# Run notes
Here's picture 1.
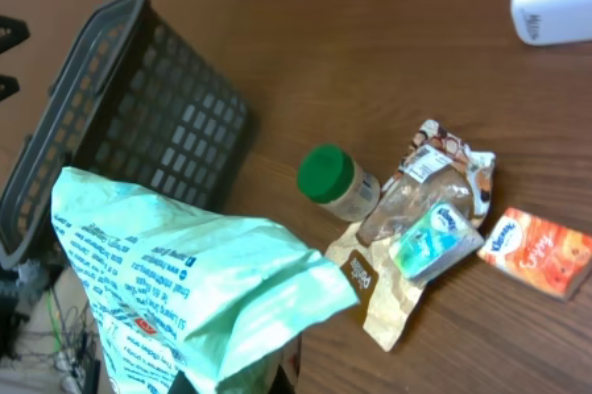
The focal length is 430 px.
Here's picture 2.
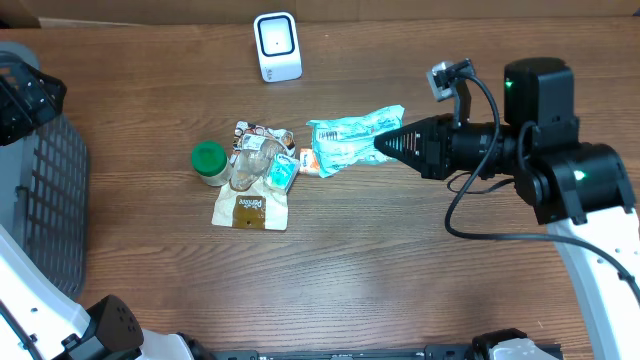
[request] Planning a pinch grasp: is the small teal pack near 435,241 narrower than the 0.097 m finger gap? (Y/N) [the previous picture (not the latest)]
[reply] Y
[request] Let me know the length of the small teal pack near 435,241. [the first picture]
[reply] 0.075 m
